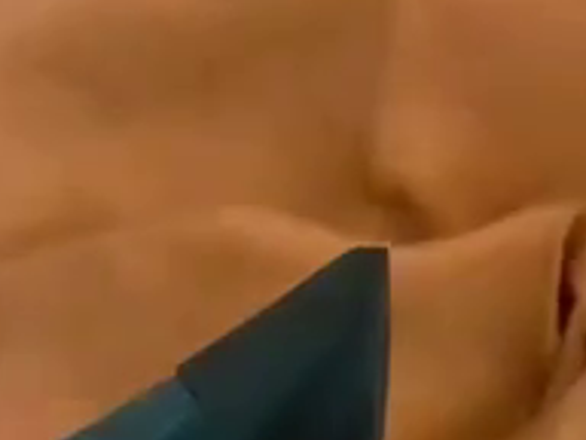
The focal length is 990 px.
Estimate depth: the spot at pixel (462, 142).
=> 142 millimetres
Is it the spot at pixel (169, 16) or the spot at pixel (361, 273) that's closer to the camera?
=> the spot at pixel (361, 273)
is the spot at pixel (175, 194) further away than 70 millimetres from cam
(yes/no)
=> yes
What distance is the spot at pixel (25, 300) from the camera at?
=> 150 millimetres
